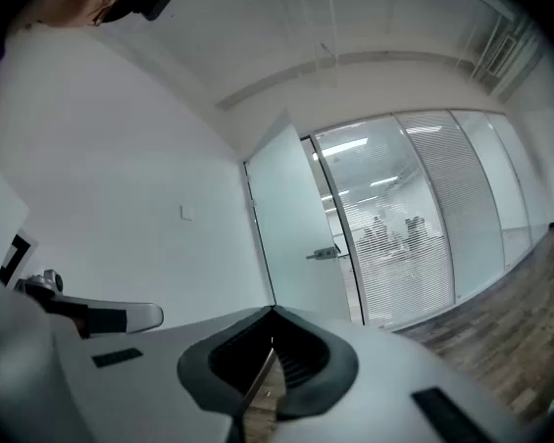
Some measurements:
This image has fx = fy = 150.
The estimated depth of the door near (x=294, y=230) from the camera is 1.41m.
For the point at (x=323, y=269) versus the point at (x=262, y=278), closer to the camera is the point at (x=323, y=269).
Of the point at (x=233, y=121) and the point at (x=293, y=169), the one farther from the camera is the point at (x=233, y=121).
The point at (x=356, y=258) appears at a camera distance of 1.30m.
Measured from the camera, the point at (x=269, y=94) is 1.87m away.
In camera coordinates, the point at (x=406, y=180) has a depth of 1.26m.
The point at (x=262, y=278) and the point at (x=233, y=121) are 2.22m apart.
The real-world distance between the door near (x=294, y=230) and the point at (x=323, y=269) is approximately 0.45m.
